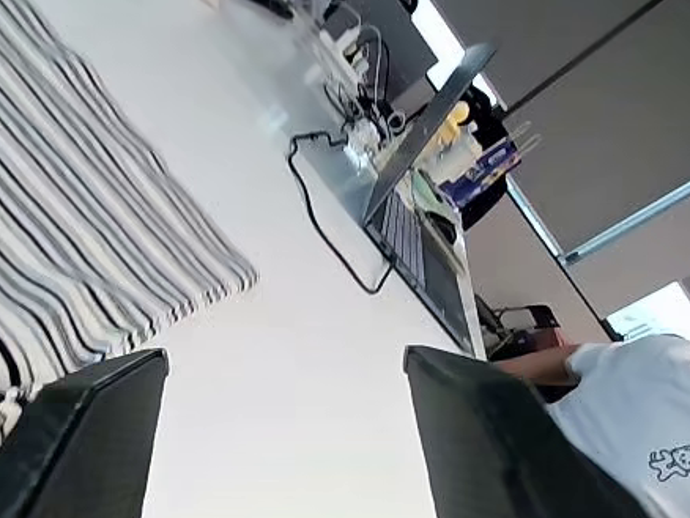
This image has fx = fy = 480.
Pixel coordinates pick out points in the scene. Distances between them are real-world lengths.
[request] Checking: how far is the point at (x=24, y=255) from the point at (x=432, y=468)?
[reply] Roughly 17.8 centimeters.
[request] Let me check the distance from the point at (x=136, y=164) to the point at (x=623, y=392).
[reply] Roughly 83.1 centimeters.
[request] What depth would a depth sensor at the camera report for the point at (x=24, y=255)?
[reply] Roughly 18.2 centimeters.
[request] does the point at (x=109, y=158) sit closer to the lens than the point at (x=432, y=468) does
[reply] No.
